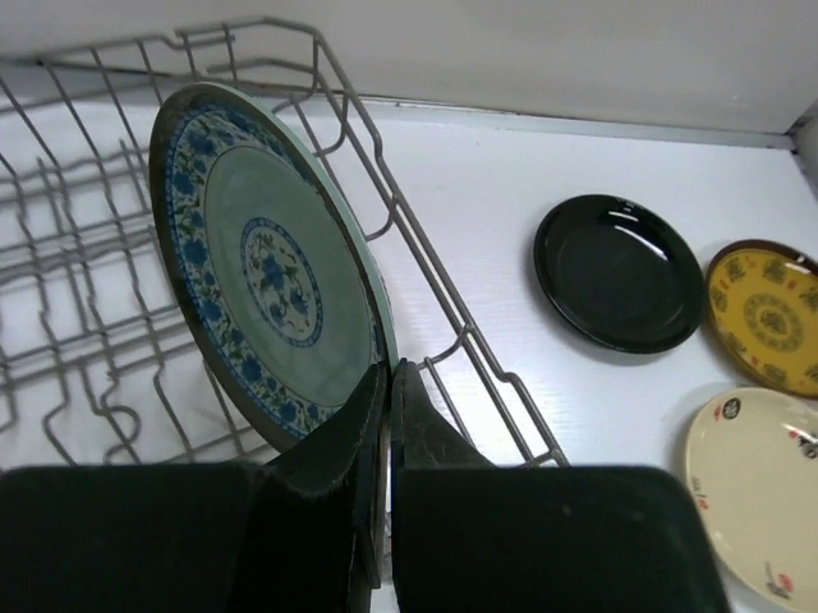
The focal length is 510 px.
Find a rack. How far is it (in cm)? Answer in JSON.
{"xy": [100, 360], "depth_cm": 32.6}
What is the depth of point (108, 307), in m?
0.343
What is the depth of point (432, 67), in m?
0.463
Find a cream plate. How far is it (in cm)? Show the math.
Position in the image: (750, 454)
Edge pixels: (751, 388), (751, 588)
Span in the image = 588 - 388 = 200 px
True span: about 13.7 cm
Depth = focal length * true span / span in the image = 510 * 13.7 / 200 = 34.9 cm
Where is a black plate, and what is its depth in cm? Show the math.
Position in the image: (617, 271)
Edge pixels: (554, 208), (684, 338)
Span in the image = sqrt((684 - 554)^2 + (338 - 208)^2) = 184 px
True span: about 14.5 cm
Depth = focal length * true span / span in the image = 510 * 14.5 / 184 = 40.2 cm
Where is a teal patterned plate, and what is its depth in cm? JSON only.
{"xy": [279, 290], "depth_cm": 19.7}
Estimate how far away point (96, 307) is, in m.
0.342
